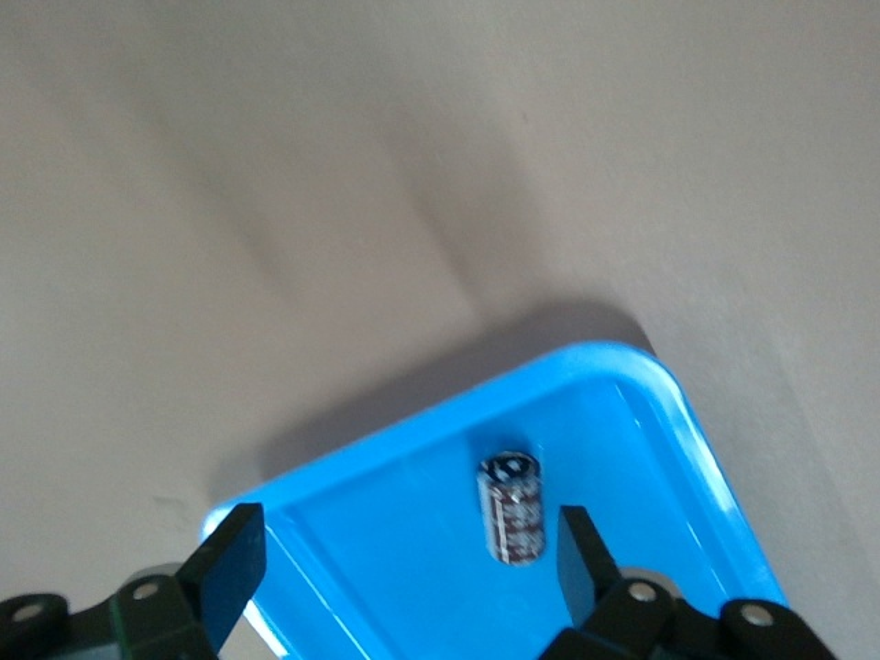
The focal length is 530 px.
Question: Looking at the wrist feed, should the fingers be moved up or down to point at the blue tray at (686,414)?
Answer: Up

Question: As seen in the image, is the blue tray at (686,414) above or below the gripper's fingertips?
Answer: Above

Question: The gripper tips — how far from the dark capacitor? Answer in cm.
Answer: Approximately 9.3 cm

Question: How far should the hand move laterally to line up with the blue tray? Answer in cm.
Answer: Right by 10.8 cm

